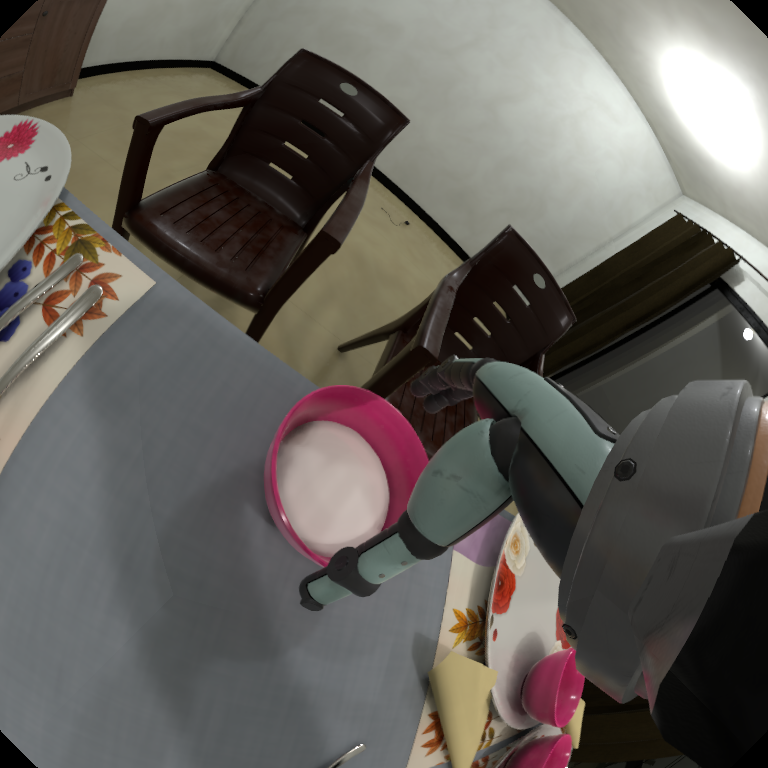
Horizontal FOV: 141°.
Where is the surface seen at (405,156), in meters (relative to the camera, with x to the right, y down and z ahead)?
(0.210, -2.217, 2.473)

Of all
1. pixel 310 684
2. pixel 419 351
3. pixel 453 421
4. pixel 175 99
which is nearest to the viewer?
pixel 310 684

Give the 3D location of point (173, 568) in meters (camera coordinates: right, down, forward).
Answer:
(-0.106, 0.093, 0.112)

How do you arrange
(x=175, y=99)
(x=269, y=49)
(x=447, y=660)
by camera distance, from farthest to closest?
(x=269, y=49) → (x=175, y=99) → (x=447, y=660)

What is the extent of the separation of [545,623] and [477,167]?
3.275 meters

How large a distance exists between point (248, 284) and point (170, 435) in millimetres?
586

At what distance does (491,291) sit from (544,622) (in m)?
0.868

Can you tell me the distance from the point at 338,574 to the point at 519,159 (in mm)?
3336

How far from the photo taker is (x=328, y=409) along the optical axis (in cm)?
18.3

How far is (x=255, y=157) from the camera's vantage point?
0.718 meters

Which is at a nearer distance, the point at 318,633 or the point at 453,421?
the point at 318,633

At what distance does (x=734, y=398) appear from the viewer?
0.024 metres

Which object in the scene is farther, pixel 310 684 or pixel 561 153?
pixel 561 153

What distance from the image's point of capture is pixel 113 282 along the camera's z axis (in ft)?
0.465

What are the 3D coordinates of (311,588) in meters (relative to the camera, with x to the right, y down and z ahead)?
(-0.025, 0.071, 0.090)

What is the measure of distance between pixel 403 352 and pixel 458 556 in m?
0.436

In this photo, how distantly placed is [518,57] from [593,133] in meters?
0.997

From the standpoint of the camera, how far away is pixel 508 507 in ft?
5.632

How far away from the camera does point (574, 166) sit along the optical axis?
2096mm

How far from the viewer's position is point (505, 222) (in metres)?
2.748

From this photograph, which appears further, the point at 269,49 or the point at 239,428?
the point at 269,49

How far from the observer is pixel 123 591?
8.8 centimetres

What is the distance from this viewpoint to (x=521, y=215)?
8.676 ft
